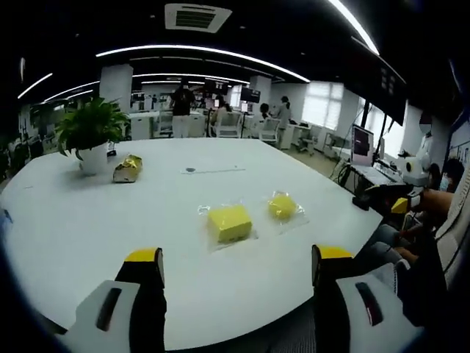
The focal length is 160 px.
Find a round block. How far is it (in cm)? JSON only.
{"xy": [283, 207], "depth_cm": 42.0}
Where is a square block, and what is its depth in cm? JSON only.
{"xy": [230, 223], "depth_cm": 33.6}
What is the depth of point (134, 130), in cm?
248.4
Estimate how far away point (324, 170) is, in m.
3.25
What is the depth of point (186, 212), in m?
0.40
